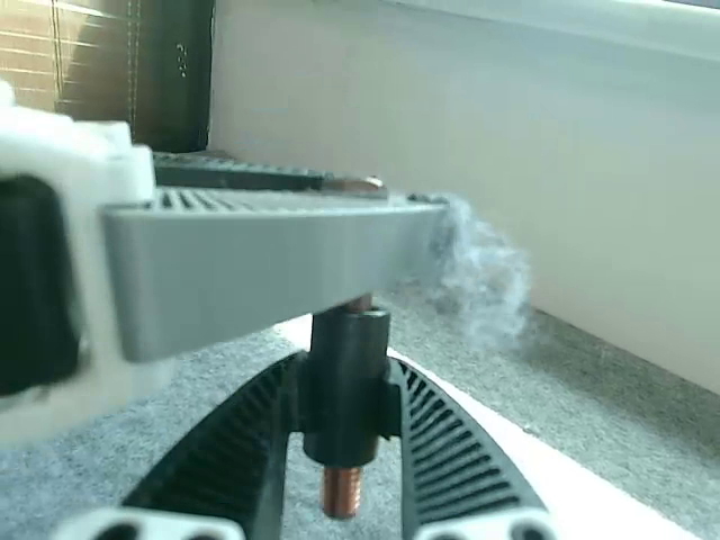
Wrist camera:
What is the direct line distance between the surface at 197,412 and the surface at 603,173? Roughly 0.366 meters.
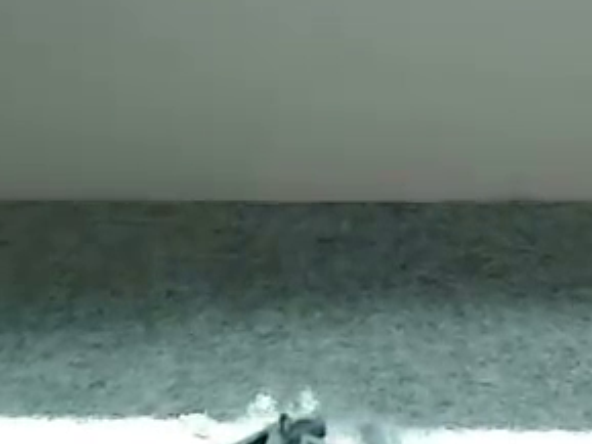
What is the direct line distance between the surface at 582,191 and the surface at 463,5? Roughly 0.114 meters.
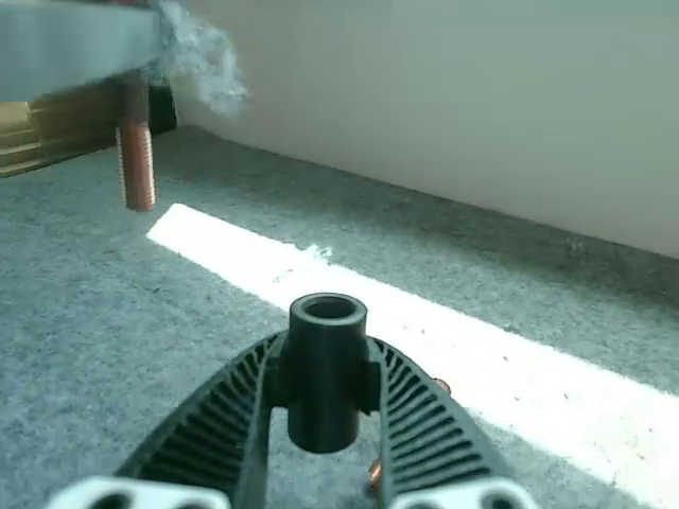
What is the direct line distance between the surface at 283,58 and the surface at 240,480? Roughly 0.575 meters.
